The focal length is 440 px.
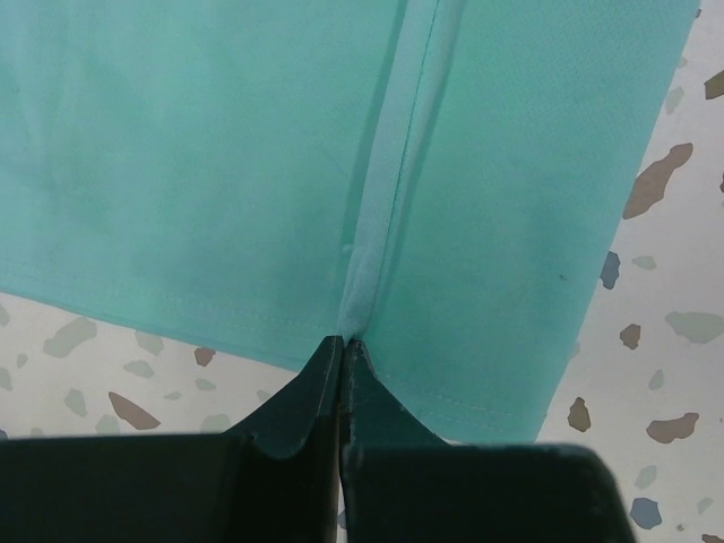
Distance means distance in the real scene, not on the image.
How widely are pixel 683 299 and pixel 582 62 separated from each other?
94 millimetres

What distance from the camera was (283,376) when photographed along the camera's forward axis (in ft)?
0.63

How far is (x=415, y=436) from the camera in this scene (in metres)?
0.07

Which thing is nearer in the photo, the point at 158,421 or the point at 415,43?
the point at 415,43

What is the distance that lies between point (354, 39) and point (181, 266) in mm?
112

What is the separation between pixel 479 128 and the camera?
155mm

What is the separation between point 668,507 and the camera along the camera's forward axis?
18.2cm

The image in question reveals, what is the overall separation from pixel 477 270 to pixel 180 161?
4.85 inches

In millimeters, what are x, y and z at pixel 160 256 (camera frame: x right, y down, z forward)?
(-88, -8, 184)

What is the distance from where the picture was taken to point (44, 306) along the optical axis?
0.653 feet

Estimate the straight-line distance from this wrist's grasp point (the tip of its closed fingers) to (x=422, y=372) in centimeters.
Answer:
4.2

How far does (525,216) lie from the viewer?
0.16 meters

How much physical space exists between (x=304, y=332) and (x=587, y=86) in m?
0.14

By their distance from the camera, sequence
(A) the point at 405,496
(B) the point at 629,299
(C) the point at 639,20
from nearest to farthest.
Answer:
(A) the point at 405,496, (C) the point at 639,20, (B) the point at 629,299

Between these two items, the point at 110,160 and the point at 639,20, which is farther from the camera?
the point at 110,160

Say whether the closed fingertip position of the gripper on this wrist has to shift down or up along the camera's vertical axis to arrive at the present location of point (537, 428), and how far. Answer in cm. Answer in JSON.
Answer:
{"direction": "down", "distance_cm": 3.8}

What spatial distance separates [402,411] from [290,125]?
0.12 metres

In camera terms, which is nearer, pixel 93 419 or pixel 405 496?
pixel 405 496

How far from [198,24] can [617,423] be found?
22.4 centimetres

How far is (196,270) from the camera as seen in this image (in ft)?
0.60

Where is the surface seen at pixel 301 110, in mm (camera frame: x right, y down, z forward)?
(-25, -61, 163)

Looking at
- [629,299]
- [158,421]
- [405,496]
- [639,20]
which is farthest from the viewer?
[158,421]

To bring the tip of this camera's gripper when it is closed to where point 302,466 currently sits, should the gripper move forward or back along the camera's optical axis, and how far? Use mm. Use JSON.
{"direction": "back", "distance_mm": 100}

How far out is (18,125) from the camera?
0.18m

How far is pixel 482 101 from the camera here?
15.4 centimetres

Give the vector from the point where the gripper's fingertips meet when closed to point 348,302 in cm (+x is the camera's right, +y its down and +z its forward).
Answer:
(0.0, -1.4, 2.4)

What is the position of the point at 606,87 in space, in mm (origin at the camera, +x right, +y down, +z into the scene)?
(81, -64, 149)
